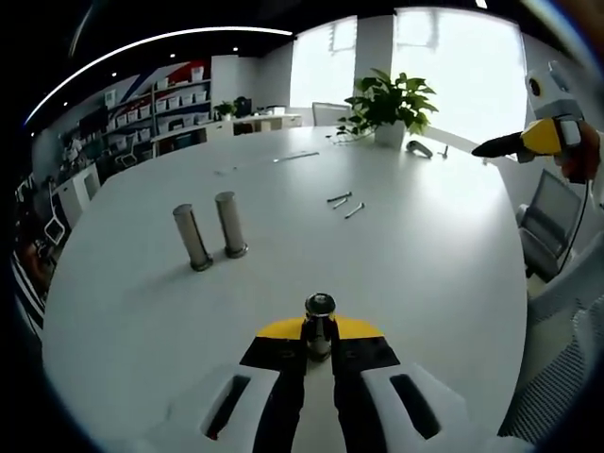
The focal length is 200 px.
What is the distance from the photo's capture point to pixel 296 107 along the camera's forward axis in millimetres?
3549

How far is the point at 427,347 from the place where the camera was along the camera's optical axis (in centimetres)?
11.9

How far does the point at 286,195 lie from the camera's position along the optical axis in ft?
1.031

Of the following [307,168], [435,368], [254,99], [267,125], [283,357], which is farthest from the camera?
[254,99]

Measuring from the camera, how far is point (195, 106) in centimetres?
333.5

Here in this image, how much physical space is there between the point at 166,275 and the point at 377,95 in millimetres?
894

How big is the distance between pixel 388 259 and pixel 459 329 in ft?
0.351

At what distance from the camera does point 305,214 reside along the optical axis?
0.269m

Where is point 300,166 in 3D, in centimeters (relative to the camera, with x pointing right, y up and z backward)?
(-3.4, 14.8, -44.2)

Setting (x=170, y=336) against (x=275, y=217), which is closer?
(x=170, y=336)

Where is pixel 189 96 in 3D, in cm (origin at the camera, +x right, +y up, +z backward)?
(-282.1, 301.3, -305.1)

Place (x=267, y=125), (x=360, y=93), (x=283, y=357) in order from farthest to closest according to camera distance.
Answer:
(x=267, y=125), (x=360, y=93), (x=283, y=357)

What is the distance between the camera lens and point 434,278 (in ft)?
0.587

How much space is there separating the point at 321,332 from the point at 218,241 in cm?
17.4

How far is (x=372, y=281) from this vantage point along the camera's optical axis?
0.178m

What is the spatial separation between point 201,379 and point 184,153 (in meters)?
0.808

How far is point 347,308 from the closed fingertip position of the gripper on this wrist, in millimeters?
45

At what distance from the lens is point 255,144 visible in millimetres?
664

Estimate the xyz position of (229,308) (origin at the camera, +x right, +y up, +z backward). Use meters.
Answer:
(-0.070, -0.063, -0.146)

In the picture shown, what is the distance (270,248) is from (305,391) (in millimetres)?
146

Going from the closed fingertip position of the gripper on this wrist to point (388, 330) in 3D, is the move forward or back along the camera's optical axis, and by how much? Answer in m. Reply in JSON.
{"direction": "forward", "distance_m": 0.020}

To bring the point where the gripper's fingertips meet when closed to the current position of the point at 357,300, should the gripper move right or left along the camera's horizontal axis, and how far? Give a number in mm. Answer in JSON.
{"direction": "right", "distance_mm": 32}

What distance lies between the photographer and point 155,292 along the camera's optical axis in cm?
14.4

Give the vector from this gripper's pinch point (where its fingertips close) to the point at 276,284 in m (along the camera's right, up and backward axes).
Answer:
(-0.038, 0.012, -0.055)

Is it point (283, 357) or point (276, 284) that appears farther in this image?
point (276, 284)

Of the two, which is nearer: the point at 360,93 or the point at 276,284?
the point at 276,284

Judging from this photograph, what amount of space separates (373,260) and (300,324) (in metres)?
0.124
